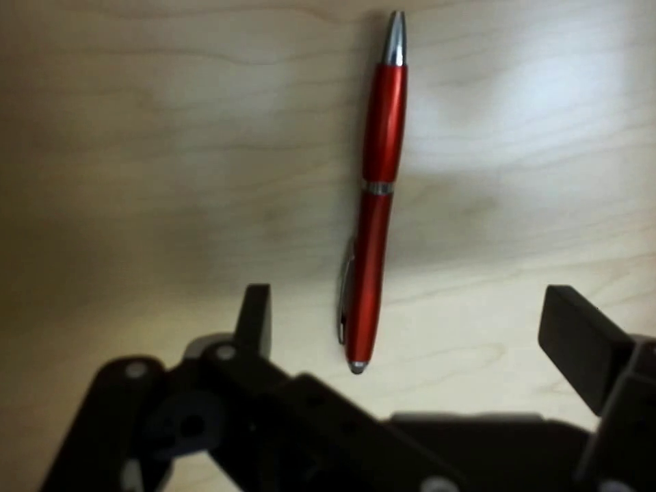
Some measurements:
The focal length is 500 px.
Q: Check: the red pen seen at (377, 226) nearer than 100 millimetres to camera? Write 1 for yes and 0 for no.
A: 0
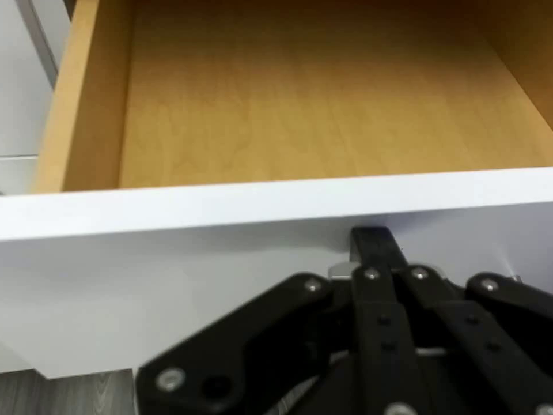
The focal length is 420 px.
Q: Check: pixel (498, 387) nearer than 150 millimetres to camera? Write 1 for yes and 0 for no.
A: 1
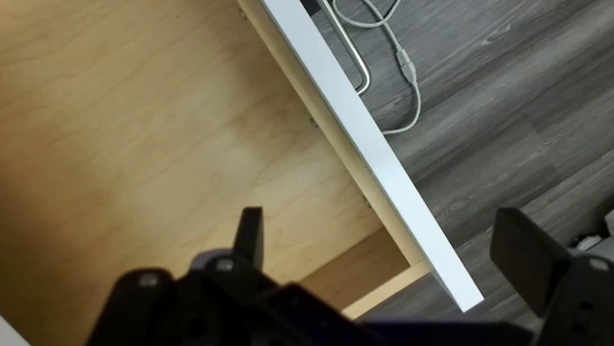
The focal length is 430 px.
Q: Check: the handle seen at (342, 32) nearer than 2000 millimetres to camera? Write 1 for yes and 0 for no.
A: 1
